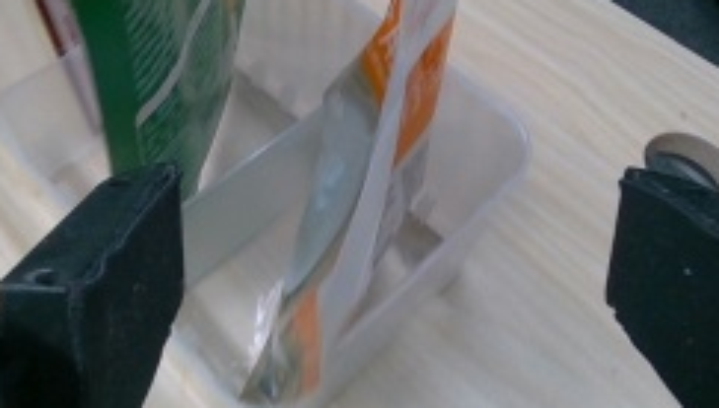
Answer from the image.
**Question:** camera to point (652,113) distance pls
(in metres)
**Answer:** 0.378 m

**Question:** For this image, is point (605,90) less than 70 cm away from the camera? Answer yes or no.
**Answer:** yes

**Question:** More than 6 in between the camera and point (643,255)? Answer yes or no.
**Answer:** no

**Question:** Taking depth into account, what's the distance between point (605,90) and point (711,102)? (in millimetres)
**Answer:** 63 mm

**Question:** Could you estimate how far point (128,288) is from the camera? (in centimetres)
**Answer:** 7.6 cm

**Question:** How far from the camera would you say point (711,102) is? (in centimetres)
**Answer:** 38.6 cm

